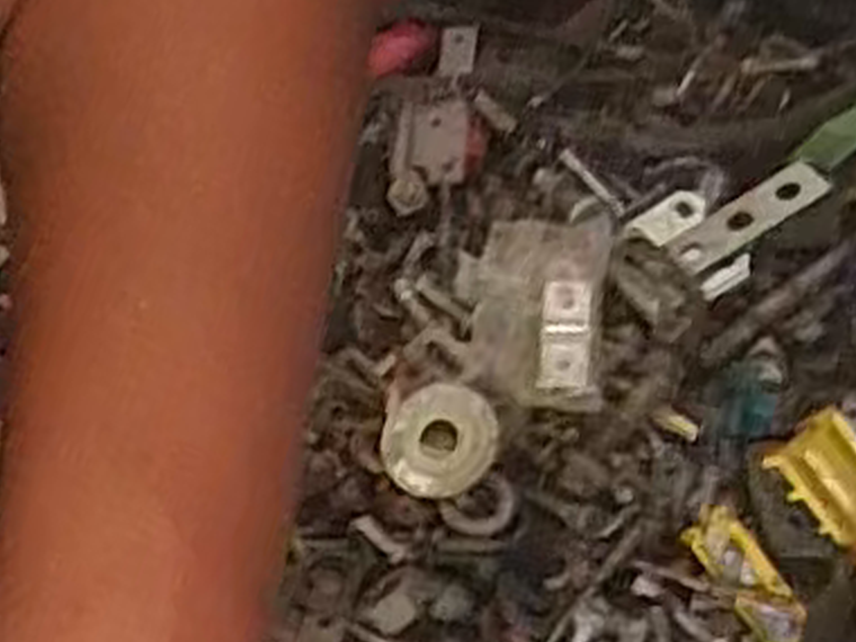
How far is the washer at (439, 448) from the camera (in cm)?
56.2
